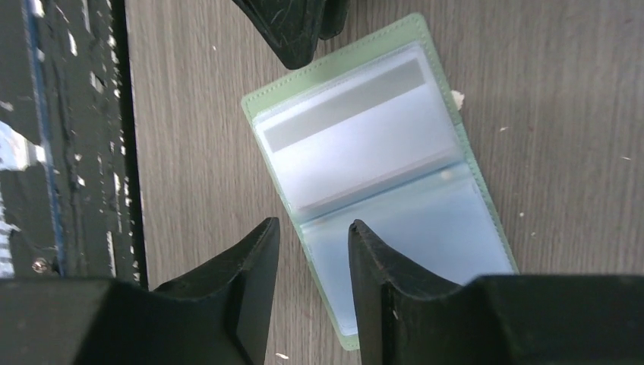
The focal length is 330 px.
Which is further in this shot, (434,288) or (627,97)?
(627,97)

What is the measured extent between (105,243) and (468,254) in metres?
0.232

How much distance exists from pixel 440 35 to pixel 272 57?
0.088m

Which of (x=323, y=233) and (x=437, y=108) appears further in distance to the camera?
(x=323, y=233)

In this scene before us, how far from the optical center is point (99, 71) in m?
0.206

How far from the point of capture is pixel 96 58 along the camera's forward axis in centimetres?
20.6

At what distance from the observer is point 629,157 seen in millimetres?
153

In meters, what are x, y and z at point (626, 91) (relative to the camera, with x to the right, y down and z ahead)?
(0.141, -0.043, 0.149)

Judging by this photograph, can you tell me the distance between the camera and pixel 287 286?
0.661ft

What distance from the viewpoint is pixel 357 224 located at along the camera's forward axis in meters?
0.134

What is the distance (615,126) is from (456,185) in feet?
0.251

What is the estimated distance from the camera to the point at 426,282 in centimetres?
7.7

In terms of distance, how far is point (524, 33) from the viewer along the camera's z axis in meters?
0.154

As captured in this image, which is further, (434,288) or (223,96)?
(223,96)

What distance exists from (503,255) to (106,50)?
0.854 ft

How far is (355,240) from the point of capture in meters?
0.120

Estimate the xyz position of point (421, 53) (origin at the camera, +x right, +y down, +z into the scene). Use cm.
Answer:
(4.9, -6.4, 15.7)

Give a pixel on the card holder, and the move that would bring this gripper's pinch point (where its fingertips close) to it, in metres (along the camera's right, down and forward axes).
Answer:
(372, 152), offset (0.031, -0.035, 0.018)
